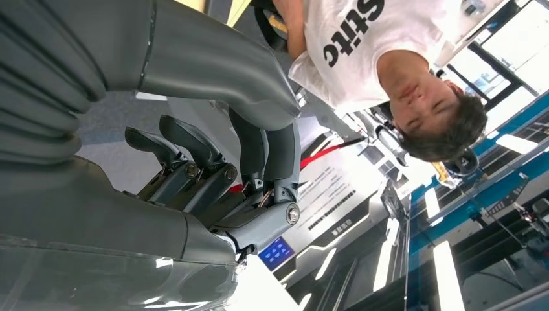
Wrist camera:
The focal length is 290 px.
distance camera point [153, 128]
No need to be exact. 7 feet
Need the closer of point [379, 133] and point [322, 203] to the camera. point [379, 133]
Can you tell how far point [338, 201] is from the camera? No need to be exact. 30 feet
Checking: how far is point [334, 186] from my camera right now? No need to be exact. 30 feet
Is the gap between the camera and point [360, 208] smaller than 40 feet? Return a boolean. true
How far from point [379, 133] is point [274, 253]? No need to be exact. 30 feet
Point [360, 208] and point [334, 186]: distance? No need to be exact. 3 feet
